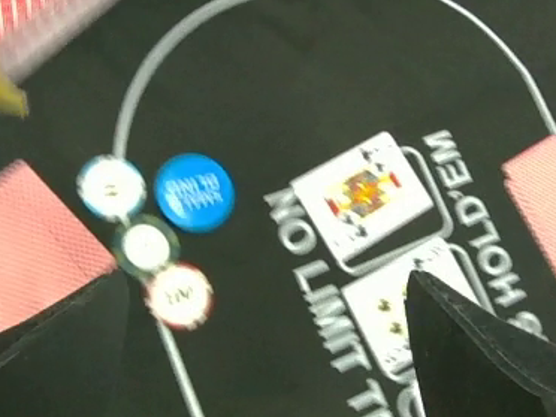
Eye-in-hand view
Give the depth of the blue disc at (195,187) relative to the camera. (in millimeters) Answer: approximately 388 mm
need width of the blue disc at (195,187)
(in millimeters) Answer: approximately 51 mm
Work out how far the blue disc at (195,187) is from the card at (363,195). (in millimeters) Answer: approximately 121 mm
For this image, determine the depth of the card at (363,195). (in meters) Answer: approximately 0.421 m
